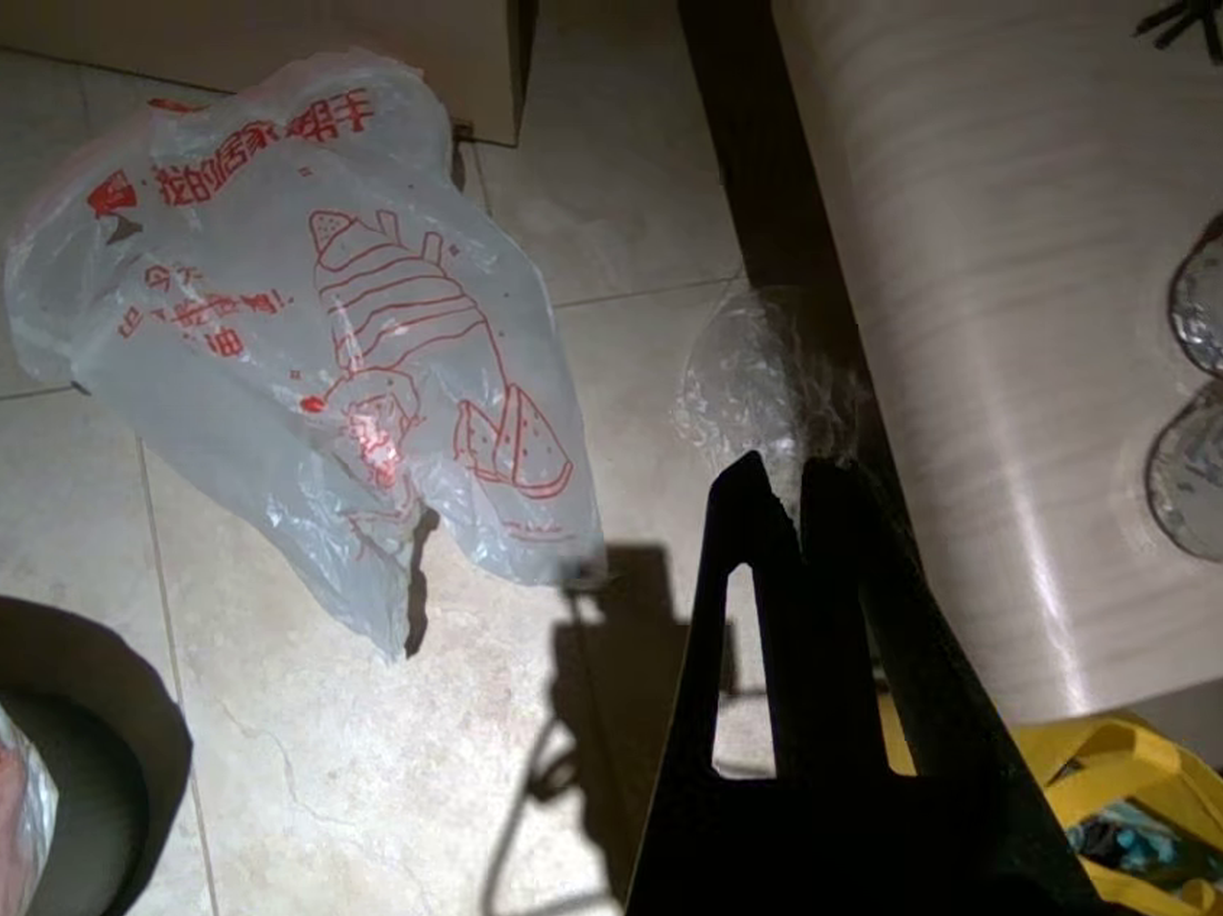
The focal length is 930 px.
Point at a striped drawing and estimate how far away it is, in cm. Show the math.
Pixel: (407, 321)
Edge pixels: (333, 412), (489, 322)
Apparent span = √((489 - 333)² + (412 - 322)²) = 180 px
Real span ≈ 12.9 cm
Depth = focal length × real span / apparent span = 930 × 12.9 / 180 = 66.7 cm
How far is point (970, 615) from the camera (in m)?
0.429
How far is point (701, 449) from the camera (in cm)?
80.3
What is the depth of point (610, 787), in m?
0.742
